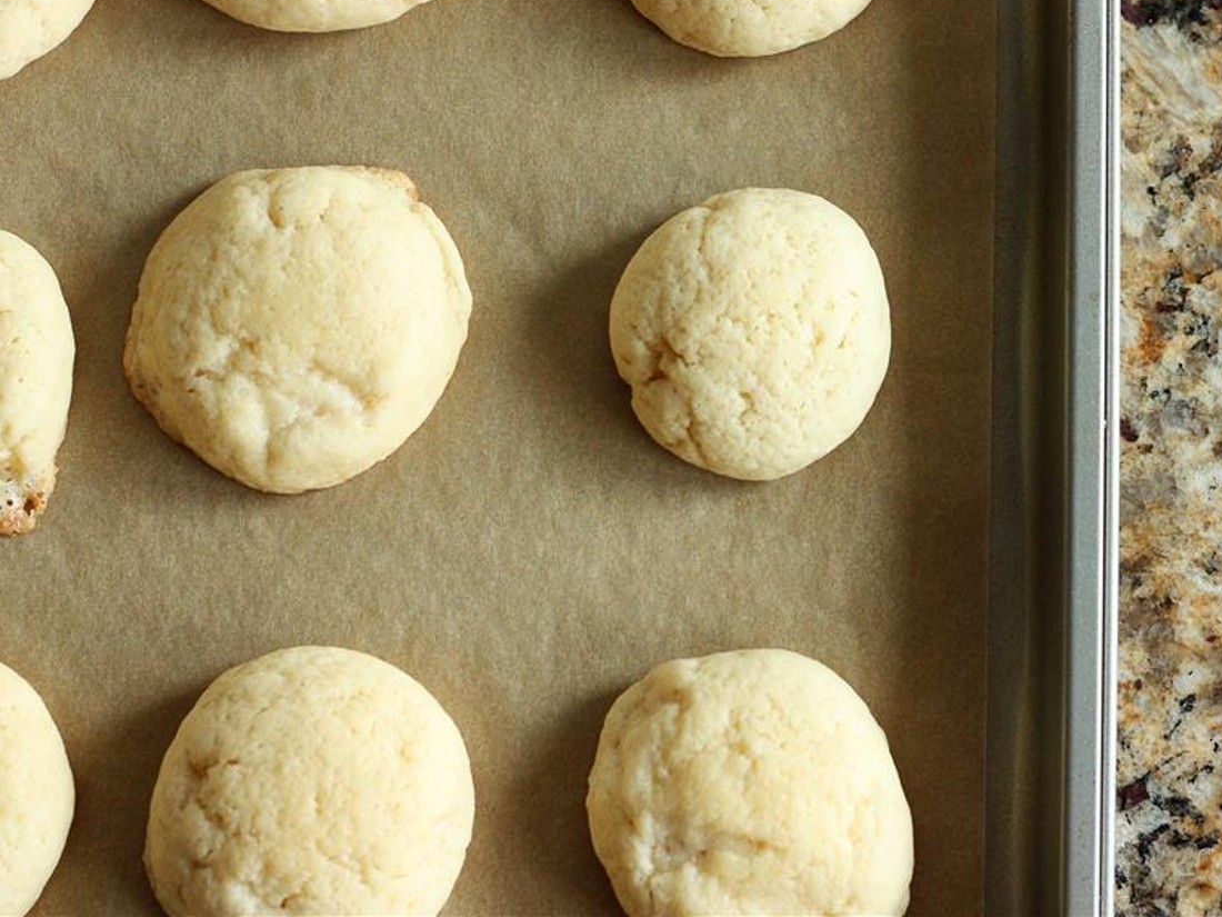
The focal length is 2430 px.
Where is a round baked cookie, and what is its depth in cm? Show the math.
Position in the image: (298, 324)
Edge pixels: (153, 415), (444, 230)
Span in the image = √((444 - 153)² + (415 - 230)²) = 345 px
Actual span ≈ 5.5 cm
Distance = focal length × actual span / span in the image = 2430 × 5.5 / 345 = 38.7 cm
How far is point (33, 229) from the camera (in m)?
0.40
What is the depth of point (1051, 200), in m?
0.39
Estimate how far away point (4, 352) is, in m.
0.39
